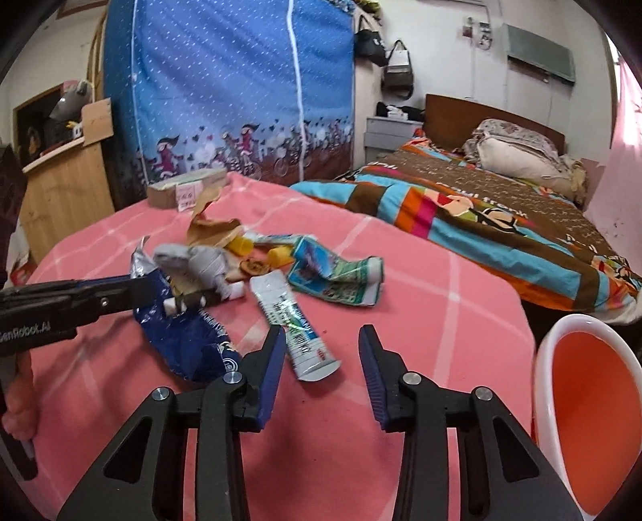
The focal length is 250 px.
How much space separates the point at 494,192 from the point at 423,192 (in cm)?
65.8

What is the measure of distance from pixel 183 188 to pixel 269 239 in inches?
7.19

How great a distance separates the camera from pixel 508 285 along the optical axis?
223mm

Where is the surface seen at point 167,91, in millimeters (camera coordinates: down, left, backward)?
(-577, 492, -538)

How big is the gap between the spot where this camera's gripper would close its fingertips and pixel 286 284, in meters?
0.04

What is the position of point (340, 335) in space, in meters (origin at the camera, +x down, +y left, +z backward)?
(0.040, -0.013, -0.141)

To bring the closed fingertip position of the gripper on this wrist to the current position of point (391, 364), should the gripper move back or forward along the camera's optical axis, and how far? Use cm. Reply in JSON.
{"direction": "back", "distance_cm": 4.6}

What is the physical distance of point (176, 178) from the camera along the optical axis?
0.36 metres

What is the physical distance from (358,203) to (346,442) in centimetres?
49.5

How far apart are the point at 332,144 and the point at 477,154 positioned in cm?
107.4

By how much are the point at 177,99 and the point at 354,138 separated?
4.758 ft

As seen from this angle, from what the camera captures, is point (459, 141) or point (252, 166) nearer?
point (252, 166)

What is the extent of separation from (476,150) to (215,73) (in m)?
1.74

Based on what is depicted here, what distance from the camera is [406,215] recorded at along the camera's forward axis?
0.49 m

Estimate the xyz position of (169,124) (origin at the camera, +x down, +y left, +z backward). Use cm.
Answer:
(-47.3, 49.1, -60.6)

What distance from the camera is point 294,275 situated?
169 millimetres

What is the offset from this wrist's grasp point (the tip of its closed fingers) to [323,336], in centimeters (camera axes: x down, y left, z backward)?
(0.4, -0.2, -1.0)

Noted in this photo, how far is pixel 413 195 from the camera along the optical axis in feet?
1.66

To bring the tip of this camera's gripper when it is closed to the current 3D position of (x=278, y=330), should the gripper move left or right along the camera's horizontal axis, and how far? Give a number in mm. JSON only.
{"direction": "left", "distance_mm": 20}

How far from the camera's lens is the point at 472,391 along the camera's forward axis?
6.4 cm

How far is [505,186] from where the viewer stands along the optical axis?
0.99 m

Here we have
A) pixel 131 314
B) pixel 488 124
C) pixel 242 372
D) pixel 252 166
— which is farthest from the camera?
pixel 488 124

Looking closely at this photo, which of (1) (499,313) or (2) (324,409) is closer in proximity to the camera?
(2) (324,409)

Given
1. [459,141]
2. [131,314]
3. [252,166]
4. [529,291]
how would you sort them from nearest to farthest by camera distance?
[131,314] → [529,291] → [252,166] → [459,141]

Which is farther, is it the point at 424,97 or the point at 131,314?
the point at 424,97

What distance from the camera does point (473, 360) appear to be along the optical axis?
0.13 meters

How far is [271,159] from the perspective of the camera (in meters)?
1.03
